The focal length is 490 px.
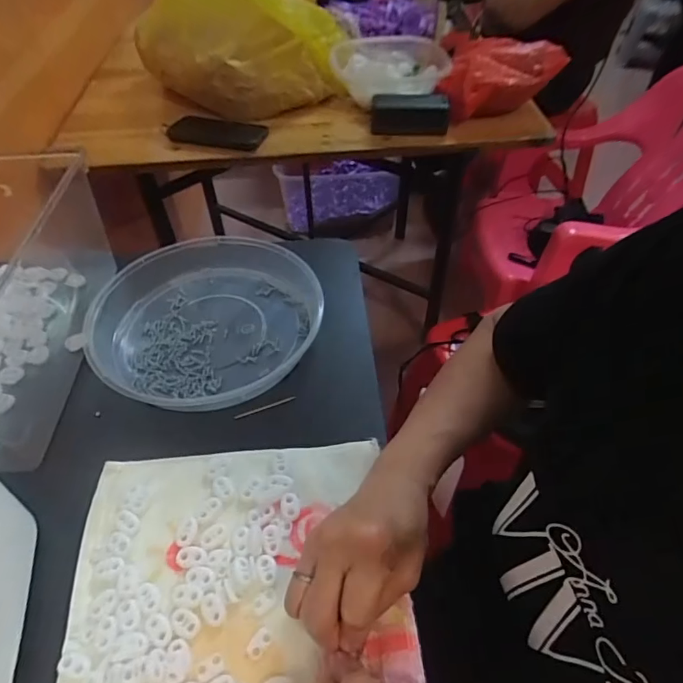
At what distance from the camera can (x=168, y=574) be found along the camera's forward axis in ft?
1.182

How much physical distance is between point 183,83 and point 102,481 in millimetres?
791

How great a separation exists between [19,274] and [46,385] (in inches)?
7.18

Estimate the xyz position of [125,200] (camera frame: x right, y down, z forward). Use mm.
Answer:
(-506, -330, 1139)

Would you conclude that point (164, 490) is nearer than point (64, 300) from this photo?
Yes

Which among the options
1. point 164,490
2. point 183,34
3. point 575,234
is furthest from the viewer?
point 575,234

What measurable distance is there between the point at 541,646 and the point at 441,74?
84.2 cm

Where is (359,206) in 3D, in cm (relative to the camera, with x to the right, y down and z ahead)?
(6.9, -52.4, 188.7)

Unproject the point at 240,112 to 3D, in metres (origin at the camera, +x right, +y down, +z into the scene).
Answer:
(-0.186, -0.421, 0.893)

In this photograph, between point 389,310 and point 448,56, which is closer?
point 448,56

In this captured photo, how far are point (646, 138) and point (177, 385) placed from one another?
1.420 metres

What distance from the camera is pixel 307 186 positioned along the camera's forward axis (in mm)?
1863

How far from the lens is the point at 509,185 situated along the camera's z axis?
4.837ft

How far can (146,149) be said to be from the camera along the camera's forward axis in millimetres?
855

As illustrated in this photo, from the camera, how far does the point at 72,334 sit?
0.525 meters

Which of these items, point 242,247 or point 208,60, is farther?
point 208,60

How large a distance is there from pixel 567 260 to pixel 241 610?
101.7 cm

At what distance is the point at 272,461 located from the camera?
414mm

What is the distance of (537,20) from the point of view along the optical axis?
1.290 m

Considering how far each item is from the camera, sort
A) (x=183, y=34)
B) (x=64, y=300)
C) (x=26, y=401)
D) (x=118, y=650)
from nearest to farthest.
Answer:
(x=118, y=650), (x=26, y=401), (x=64, y=300), (x=183, y=34)

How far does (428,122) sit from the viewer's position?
83.8 centimetres

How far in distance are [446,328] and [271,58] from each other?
61.5cm

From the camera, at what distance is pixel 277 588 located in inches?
13.75
